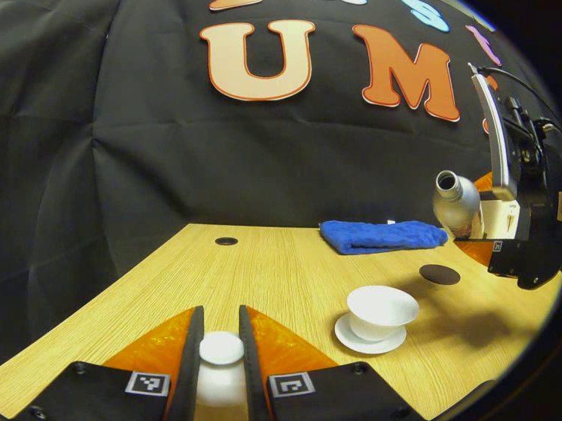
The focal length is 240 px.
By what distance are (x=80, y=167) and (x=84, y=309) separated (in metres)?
0.44

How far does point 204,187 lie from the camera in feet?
2.02

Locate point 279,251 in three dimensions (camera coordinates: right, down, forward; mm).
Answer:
(-1, 104, 525)

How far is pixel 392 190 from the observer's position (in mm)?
653

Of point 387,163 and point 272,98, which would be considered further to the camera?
point 387,163

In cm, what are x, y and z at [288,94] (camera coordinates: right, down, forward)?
(3.8, -33.9, 55.4)

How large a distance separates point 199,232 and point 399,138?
638 millimetres

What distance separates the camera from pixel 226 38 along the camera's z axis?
48.8 centimetres

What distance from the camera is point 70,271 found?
0.39 metres

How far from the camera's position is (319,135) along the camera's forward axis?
0.59 m

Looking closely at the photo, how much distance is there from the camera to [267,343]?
99 millimetres

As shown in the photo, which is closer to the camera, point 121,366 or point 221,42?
point 121,366

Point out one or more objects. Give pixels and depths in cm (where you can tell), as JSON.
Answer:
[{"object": "folded blue cloth", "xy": [382, 234], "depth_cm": 55.1}, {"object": "teacup lid", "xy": [221, 349], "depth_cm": 9.4}, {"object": "silver water bottle", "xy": [456, 204]}, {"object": "wooden table", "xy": [261, 274], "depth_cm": 40.6}, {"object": "open white teacup", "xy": [382, 309], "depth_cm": 23.3}, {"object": "dark round coaster", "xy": [439, 274]}]

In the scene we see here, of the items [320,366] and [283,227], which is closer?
[320,366]

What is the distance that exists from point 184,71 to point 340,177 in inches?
21.09

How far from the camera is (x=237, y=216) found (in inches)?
26.00

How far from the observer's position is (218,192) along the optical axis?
2.059ft

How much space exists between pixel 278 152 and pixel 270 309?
44.4 cm
